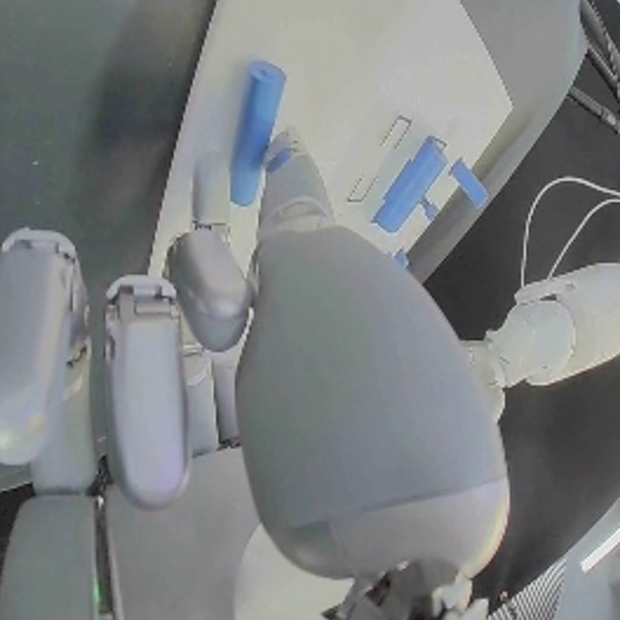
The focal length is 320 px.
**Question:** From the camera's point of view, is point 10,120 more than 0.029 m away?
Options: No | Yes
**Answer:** Yes

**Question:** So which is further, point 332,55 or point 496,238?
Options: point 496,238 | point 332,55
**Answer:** point 496,238

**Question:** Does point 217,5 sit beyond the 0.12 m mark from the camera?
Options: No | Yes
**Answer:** No

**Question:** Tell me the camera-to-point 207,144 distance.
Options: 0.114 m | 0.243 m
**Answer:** 0.114 m

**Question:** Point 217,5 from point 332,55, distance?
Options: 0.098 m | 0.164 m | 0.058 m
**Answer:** 0.058 m

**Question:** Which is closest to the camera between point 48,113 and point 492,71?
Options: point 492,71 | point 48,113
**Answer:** point 48,113

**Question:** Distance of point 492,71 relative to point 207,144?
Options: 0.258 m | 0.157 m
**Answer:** 0.258 m

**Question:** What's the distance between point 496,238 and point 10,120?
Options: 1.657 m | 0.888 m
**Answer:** 0.888 m

